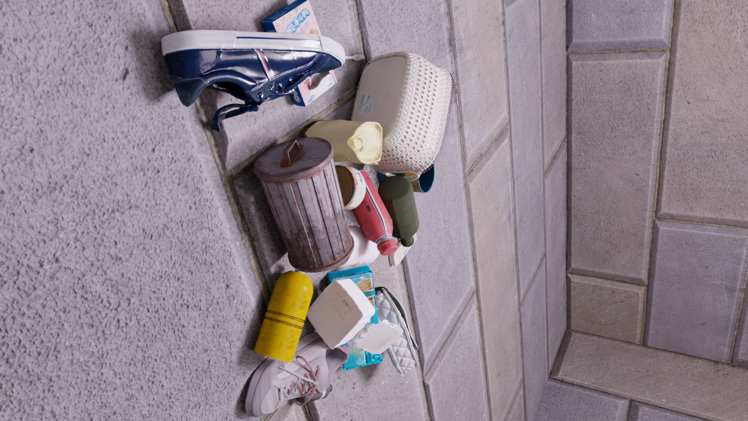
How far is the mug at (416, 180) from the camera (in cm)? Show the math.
Edge pixels: (378, 182), (434, 175)
True size ≈ 12.8 cm
Apparent size = √((434 - 378)² + (182 - 175)²) = 56 px
Focal length ≈ 540 px
Distance = focal length · true size / apparent size = 540 · 12.8 / 56 = 123.4 cm
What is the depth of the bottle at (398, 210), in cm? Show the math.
Edge pixels: (386, 177), (410, 246)
True size ≈ 15.8 cm
Apparent size = √((410 - 386)² + (246 - 177)²) = 73 px
Distance = focal length · true size / apparent size = 540 · 15.8 / 73 = 116.9 cm
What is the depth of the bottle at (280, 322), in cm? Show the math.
Edge pixels: (300, 272), (272, 358)
True size ≈ 15.8 cm
Apparent size = √((300 - 272)² + (358 - 272)²) = 90 px
Distance = focal length · true size / apparent size = 540 · 15.8 / 90 = 94.8 cm
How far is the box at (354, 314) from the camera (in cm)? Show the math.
Edge pixels: (321, 293), (381, 353)
True size ≈ 16.4 cm
Apparent size = √((381 - 321)² + (353 - 293)²) = 85 px
Distance = focal length · true size / apparent size = 540 · 16.4 / 85 = 104.2 cm
